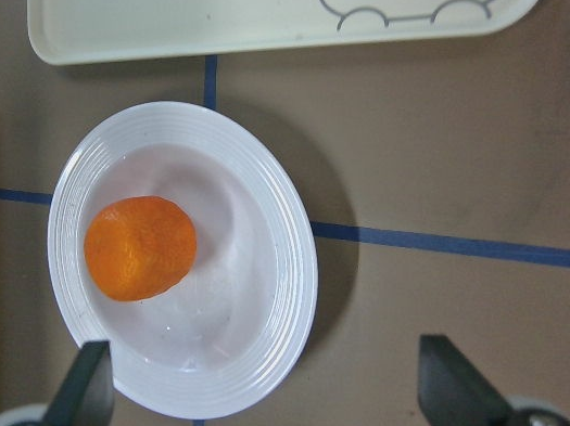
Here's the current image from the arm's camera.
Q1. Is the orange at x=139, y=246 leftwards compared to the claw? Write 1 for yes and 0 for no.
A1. 1

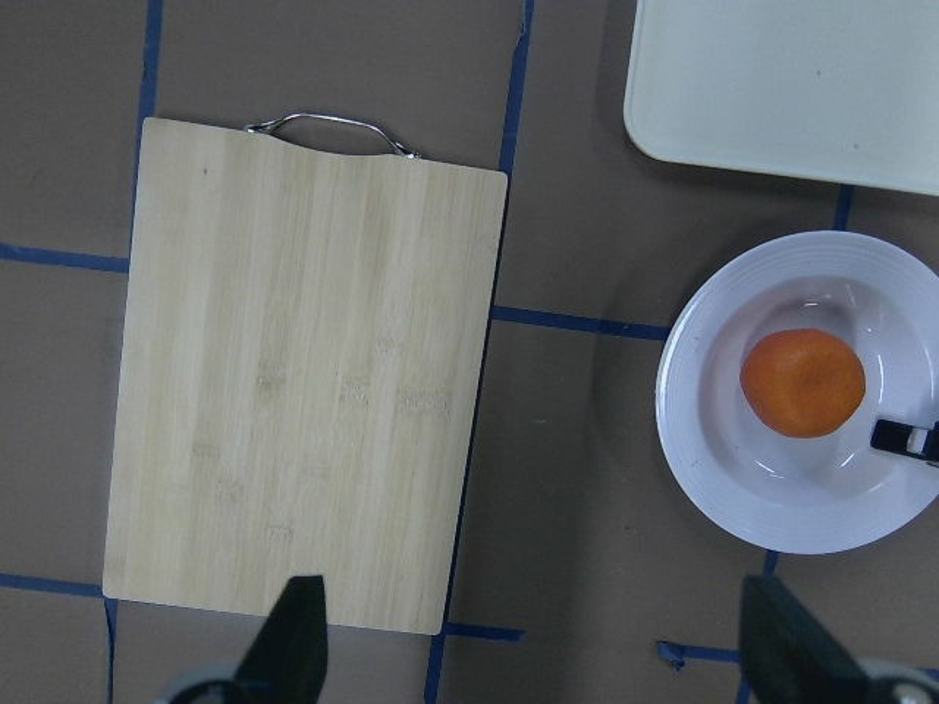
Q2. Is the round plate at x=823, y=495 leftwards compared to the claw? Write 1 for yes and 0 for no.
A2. 0

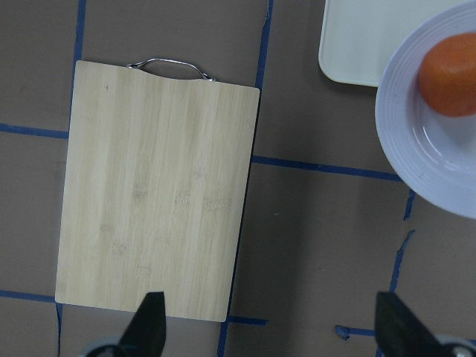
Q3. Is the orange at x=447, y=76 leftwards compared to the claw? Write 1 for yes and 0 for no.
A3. 0

